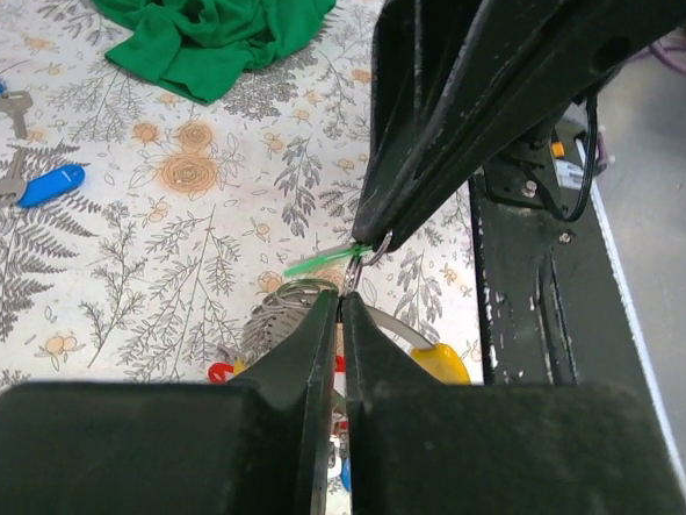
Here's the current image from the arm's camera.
Input: To slide the blue-tagged key at pixel 65,178 toward the centre of the photo, which side of it should I push, right or left? Answer in JSON.
Output: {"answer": "left"}
Input: Seen from the wrist camera, if the arm fetches the blue-tagged key at pixel 65,178 and brings it back to the gripper's starting point, is the trip out a move to the left? Answer in JSON.
Output: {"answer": "yes"}
